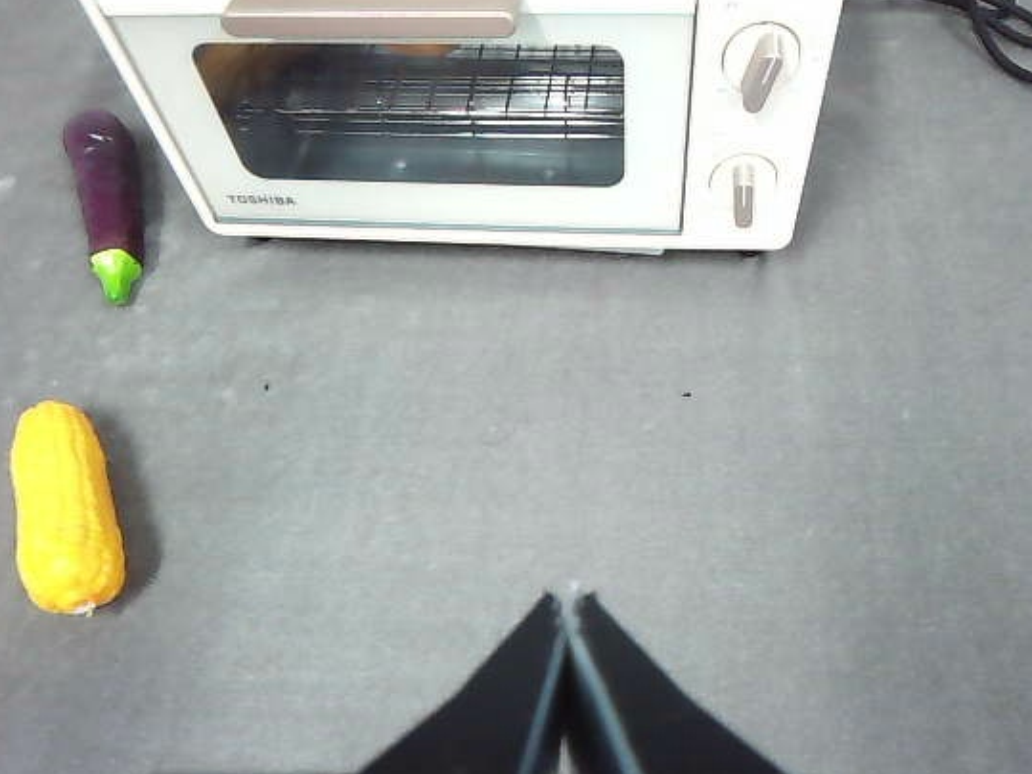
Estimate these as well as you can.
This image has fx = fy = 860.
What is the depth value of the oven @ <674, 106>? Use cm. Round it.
About 44 cm
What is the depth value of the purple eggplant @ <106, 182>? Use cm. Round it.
About 57 cm
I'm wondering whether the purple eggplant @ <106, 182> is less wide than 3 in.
Yes
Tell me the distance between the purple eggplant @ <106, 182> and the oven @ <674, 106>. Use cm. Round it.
About 38 cm
